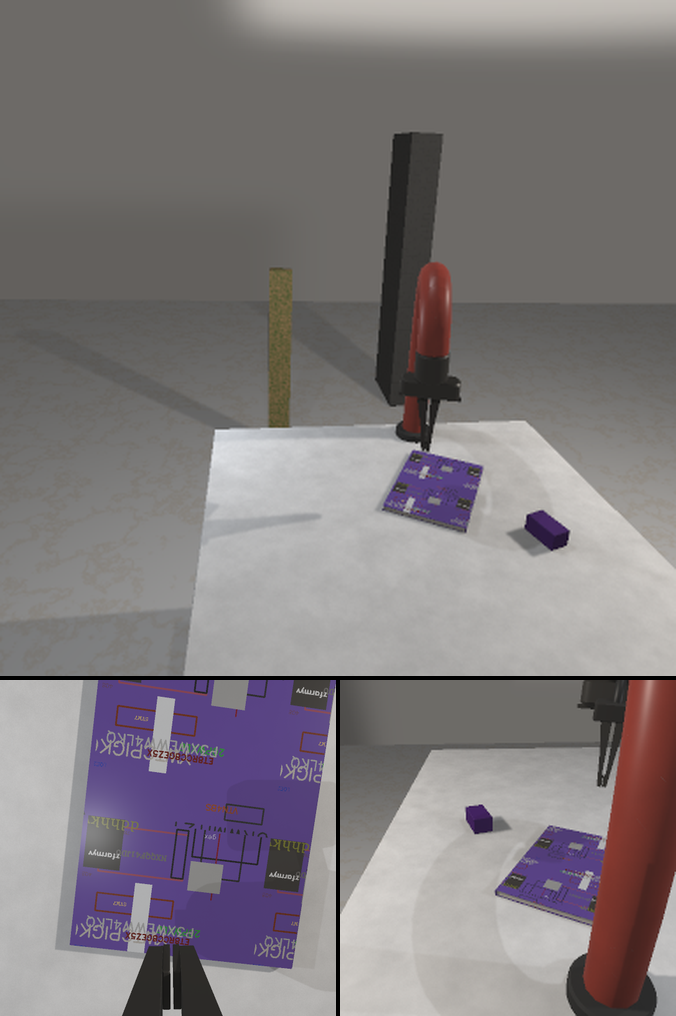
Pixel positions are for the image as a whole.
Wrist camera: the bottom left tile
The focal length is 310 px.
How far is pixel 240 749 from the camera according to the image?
0.22m

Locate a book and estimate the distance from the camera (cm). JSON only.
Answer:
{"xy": [201, 816], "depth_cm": 22.4}

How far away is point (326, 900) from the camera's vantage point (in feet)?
0.79

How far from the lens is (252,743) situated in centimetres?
22.2

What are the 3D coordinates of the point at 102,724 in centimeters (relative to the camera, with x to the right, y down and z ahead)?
(-4.5, -8.6, 21.9)

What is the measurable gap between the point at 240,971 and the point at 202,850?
101 millimetres

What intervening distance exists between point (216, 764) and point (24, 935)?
0.19 metres

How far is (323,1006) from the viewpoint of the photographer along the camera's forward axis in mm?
247

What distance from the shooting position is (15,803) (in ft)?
0.76

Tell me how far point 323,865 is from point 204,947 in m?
0.11

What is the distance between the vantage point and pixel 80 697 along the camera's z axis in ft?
0.75

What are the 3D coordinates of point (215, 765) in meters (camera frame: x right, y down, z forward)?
(0.034, -0.058, 0.222)

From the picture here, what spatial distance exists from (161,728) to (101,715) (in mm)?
42

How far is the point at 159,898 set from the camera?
22.8cm

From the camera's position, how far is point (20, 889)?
0.774ft
